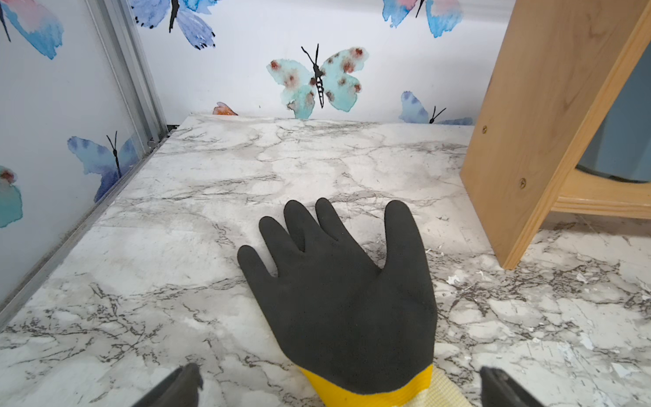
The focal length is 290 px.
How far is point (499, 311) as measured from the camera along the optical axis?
0.230 meters

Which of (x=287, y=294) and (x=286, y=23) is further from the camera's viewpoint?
(x=286, y=23)

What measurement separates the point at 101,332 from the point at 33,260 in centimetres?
18.8

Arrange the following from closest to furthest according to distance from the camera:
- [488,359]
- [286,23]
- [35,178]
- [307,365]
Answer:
1. [307,365]
2. [488,359]
3. [35,178]
4. [286,23]

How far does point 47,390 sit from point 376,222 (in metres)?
0.269

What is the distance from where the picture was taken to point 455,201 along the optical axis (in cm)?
33.4

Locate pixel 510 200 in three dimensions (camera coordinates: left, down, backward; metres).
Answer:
(-0.164, -0.002, -0.255)

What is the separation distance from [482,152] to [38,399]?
40.2 centimetres

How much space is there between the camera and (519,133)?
9.74 inches

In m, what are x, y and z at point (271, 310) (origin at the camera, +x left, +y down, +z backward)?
(0.037, 0.071, -0.206)

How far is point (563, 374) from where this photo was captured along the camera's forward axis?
194mm

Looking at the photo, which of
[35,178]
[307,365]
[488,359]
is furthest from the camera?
[35,178]

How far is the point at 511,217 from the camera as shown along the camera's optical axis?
25.2cm

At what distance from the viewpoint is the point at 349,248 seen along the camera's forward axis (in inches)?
10.03

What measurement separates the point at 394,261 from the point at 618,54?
0.171 meters

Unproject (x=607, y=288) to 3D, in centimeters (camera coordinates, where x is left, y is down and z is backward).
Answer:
(-24.9, 7.1, -24.7)

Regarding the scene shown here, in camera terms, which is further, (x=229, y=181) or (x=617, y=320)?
(x=229, y=181)

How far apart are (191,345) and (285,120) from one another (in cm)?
35.0

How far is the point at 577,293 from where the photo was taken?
24.4 centimetres

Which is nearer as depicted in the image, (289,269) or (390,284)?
(390,284)

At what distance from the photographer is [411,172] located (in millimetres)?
375

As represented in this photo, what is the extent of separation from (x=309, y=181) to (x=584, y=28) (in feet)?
0.861

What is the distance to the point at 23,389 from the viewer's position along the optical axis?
18.4 centimetres
